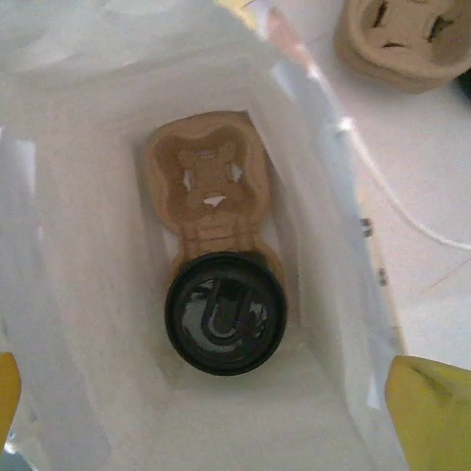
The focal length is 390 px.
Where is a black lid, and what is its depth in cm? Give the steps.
Pixel: (225, 304)
Endpoints: (225, 252), (225, 375)
Size in the image = 375 − 252 = 123 px
Physical size ≈ 8.7 cm
Distance from the camera = focal length × physical size ÷ size in the image = 390 × 8.7 ÷ 123 = 27.6 cm
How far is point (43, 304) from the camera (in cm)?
17.4
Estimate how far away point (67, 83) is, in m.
0.196
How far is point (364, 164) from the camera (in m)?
0.367
